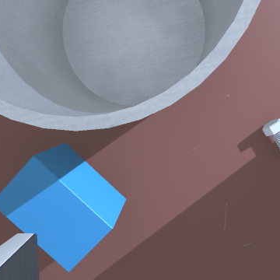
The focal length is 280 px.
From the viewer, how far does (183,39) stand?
0.145 m

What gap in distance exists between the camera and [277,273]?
16.1 centimetres

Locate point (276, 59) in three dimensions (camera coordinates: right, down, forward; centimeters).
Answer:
(7.2, -4.3, 14.4)

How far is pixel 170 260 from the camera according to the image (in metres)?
0.167

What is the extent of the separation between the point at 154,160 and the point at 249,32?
8.4cm

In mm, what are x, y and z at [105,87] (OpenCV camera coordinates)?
(-18, -28, 153)

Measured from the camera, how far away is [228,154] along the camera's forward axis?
6.08 inches

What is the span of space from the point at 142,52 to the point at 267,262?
140mm

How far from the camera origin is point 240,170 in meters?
0.155

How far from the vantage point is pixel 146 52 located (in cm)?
14.8

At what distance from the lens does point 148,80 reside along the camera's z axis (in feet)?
0.491

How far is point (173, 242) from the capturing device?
166 mm

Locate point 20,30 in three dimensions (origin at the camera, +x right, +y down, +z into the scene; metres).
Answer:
(-0.045, -0.041, 0.108)

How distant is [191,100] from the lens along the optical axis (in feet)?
0.500
